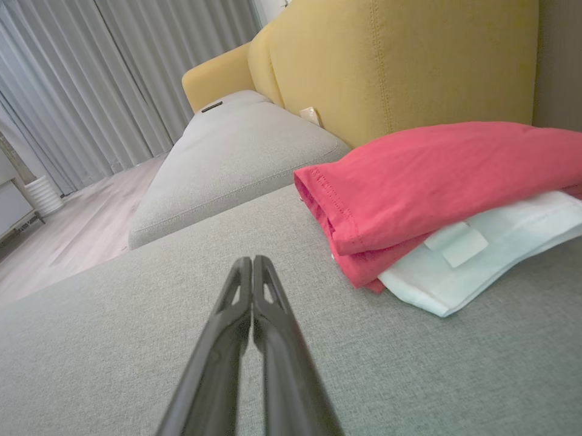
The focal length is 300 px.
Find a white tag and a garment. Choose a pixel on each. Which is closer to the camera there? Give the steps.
White tag: at (457, 241), depth ≈ 18.8 cm
Garment: at (532, 224), depth ≈ 16.7 cm
Compare the depths: 16.7 < 18.8
Closer: garment
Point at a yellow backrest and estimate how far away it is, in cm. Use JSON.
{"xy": [398, 65], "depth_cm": 49.2}
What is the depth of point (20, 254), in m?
2.254
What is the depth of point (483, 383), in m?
0.149
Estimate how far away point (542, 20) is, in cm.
46.7
